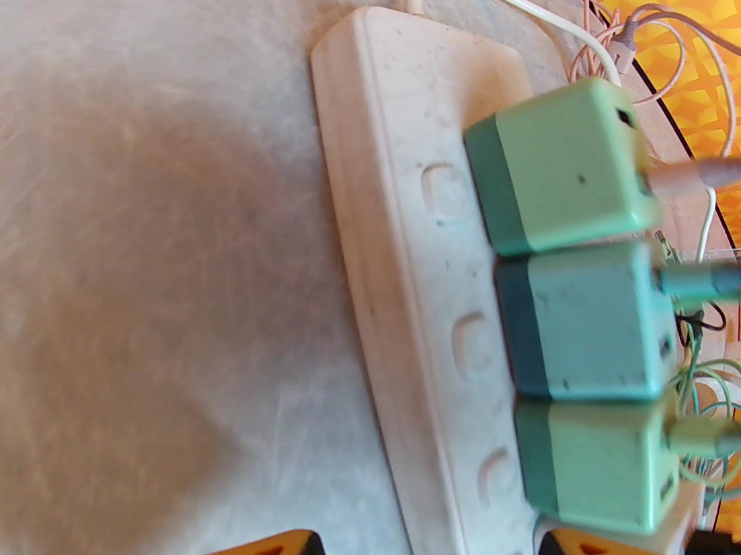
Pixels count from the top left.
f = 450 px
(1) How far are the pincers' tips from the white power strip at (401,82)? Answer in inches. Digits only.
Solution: 4.4
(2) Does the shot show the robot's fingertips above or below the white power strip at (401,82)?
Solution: below
